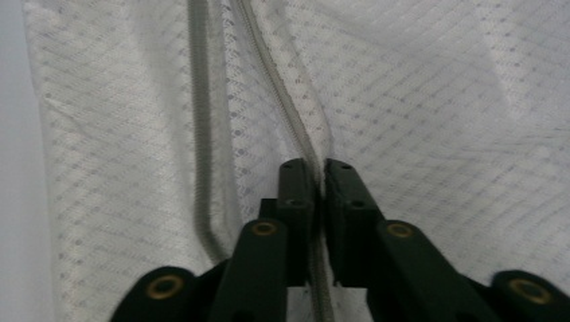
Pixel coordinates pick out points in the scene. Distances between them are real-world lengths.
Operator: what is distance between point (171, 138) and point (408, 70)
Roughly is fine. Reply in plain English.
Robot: approx 95 mm
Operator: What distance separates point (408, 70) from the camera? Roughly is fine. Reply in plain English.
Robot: I'd estimate 114 mm.
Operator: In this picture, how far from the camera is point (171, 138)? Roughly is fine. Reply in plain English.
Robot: Estimated at 109 mm.
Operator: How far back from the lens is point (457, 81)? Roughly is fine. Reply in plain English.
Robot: Its depth is about 114 mm.
